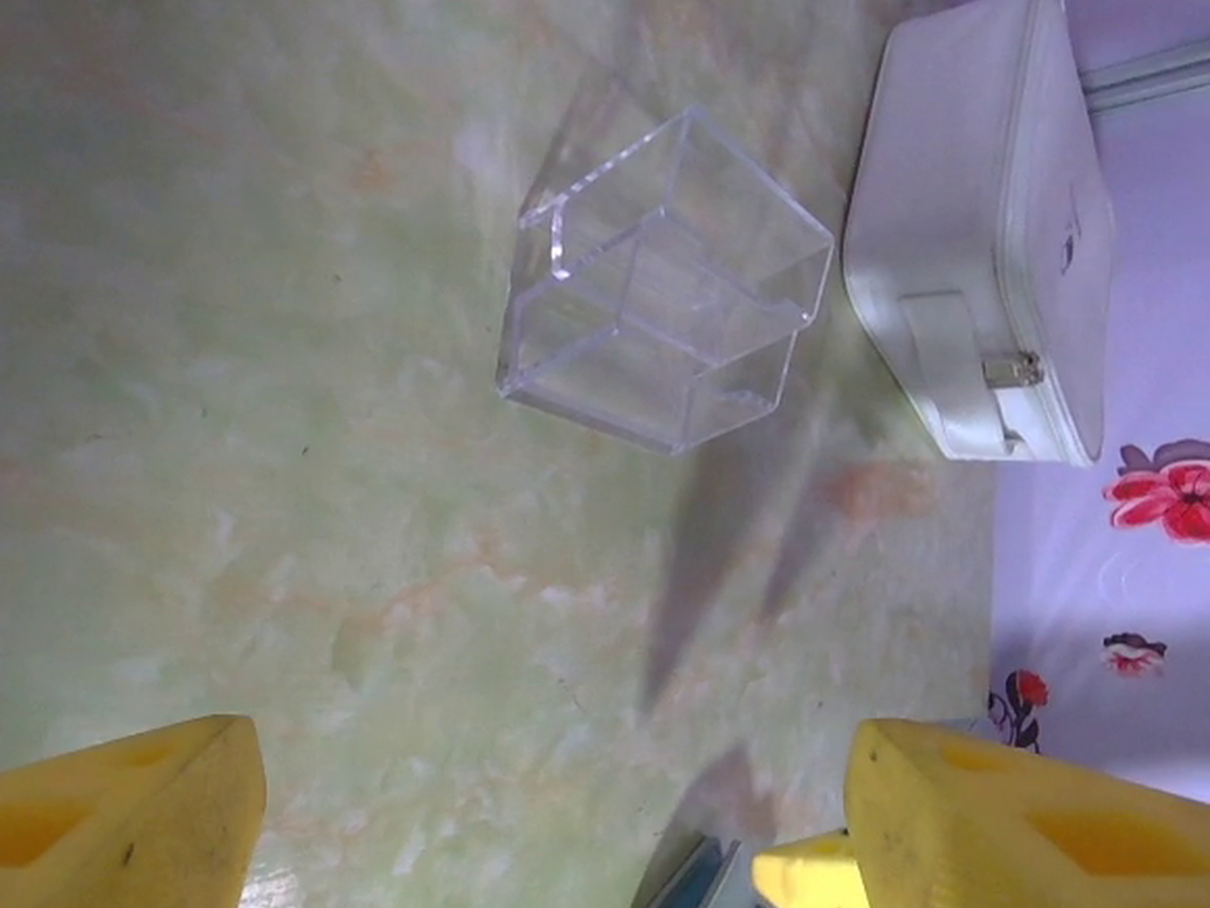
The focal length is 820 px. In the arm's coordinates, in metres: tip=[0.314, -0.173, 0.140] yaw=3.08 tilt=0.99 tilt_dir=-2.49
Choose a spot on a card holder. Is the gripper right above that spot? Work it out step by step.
Card holder: at (686, 902)
Spot straight below the gripper: (124, 607)
Gap right in the image ≈ 0.222 m
Gap up in the image ≈ -0.139 m
Image right, in the arm's axes = (cos(yaw), sin(yaw)) = (cos(3.08), sin(3.08)) = (-0.998, 0.062)
Image up, in the arm's axes = (-sin(yaw), cos(yaw)) = (-0.062, -0.998)
Move = gap right · image right + gap up · image up = 0.222 · (-0.998, 0.062) + (-0.139) · (-0.062, -0.998) = (-0.213, 0.152) m
Target = tip + move = (0.314, -0.173) + (-0.213, 0.152) = (0.101, -0.021) m
Distance to move = √((-0.213)² + 0.152²) = 0.262 m
Lined up (within 0.02 m)? 0.262 ≥ 0.02, so no
